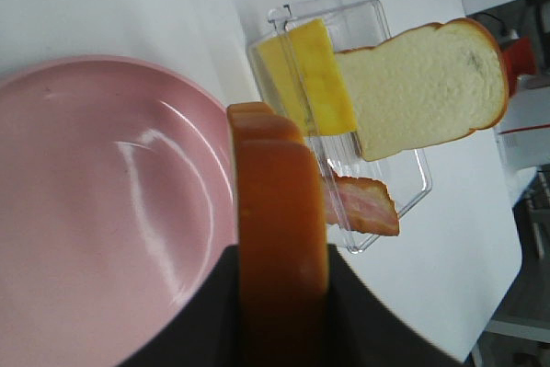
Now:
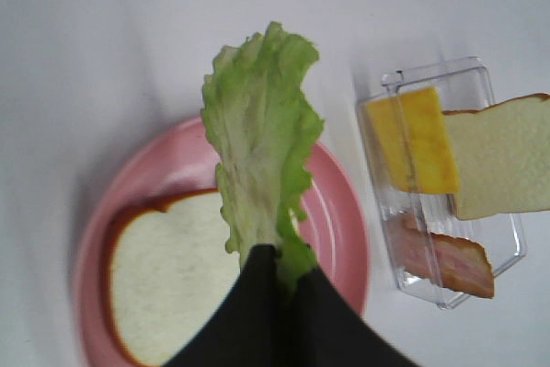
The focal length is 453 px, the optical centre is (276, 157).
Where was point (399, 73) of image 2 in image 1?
[286, 7]
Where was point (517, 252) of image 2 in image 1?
[424, 187]
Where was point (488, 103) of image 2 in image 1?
[384, 37]
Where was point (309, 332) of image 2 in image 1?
on the gripper
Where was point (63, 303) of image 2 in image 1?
out of view
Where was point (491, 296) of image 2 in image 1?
[397, 233]
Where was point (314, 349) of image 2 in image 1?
on the gripper
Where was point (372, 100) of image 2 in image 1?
[261, 40]
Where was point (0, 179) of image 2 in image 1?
out of view
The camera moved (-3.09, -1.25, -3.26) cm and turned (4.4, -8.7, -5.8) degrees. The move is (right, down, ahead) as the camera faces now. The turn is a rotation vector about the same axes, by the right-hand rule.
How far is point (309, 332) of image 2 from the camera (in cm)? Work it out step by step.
Match in image 1: it moves with the camera, so can't triangulate
Depth by eye ≈ 7.7 cm
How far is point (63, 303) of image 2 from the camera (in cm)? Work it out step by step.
Match in image 1: out of view, so can't triangulate
Depth by eye ≈ 25.6 cm
